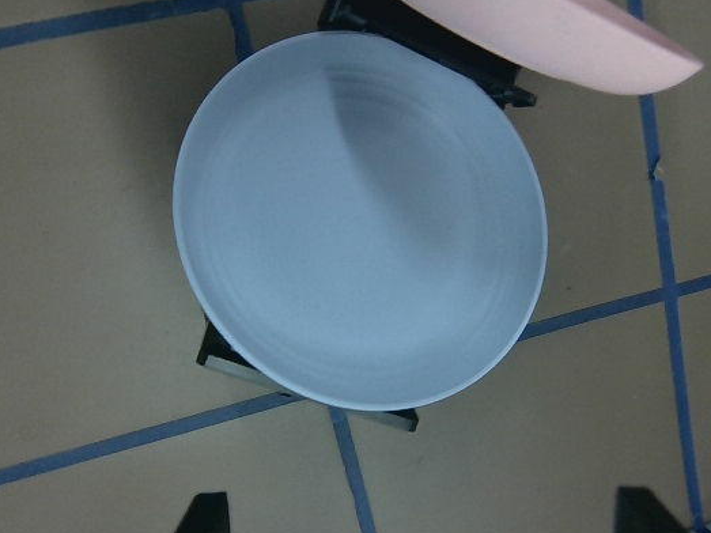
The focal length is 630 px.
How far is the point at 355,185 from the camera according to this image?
0.36 metres

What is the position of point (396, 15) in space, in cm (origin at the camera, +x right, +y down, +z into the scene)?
(2.1, -13.1, 33.2)

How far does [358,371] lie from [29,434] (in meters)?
0.20

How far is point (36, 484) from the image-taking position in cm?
37.7

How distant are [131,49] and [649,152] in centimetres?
32.3

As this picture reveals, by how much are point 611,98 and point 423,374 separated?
21.8 centimetres

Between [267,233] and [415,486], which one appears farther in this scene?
[415,486]

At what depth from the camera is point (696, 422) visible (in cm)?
45.1

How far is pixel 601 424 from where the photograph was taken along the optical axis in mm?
438

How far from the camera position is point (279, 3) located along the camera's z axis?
0.36 metres

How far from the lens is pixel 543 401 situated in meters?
0.43

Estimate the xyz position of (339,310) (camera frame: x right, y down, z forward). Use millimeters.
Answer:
(-9, 25, 350)

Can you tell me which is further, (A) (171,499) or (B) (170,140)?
(A) (171,499)

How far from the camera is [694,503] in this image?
46.4 cm

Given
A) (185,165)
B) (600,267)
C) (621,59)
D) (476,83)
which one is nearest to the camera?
(621,59)

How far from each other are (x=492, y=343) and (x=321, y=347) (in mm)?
92

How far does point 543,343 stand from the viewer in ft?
1.38

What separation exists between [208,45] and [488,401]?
28.1 cm

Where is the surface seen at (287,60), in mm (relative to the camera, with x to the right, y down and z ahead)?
(-35, -105, 324)

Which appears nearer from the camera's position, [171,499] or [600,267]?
[171,499]

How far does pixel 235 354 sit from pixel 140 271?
0.09 meters

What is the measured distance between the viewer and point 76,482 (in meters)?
0.38

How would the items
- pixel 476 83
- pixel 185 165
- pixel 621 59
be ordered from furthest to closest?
pixel 476 83 → pixel 185 165 → pixel 621 59
